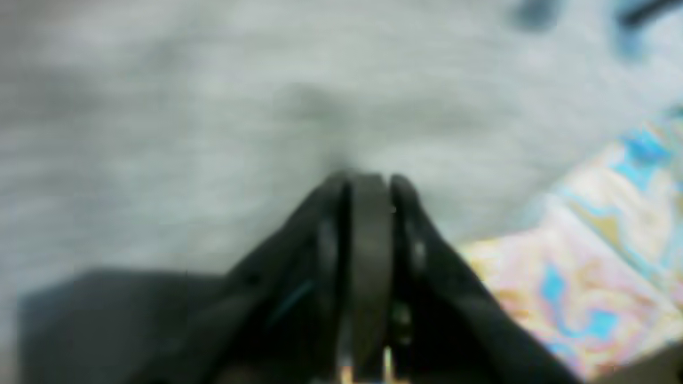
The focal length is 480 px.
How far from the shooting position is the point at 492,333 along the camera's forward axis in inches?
2.70

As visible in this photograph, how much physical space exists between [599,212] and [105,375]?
18.7 centimetres

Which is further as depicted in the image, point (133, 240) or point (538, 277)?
point (538, 277)

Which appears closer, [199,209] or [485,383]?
[485,383]

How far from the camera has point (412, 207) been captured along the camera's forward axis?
0.337 ft

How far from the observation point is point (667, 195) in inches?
8.09

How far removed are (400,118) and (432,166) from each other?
2.0 centimetres

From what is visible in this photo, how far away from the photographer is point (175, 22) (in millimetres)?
149

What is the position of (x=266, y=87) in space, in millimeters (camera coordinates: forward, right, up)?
(155, -23, 32)

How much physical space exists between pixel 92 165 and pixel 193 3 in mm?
56

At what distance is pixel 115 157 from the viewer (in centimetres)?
14.1

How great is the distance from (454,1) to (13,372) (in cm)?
18.0

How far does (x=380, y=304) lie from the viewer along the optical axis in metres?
0.09

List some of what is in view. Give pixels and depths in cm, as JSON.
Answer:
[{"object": "grey T-shirt", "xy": [145, 73], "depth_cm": 14.5}]

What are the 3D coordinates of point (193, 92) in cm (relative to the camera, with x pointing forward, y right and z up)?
(14.9, -4.4, 2.9)

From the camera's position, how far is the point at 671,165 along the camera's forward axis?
0.677ft

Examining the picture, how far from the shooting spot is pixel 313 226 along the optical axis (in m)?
0.10

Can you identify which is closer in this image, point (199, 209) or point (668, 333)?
point (199, 209)
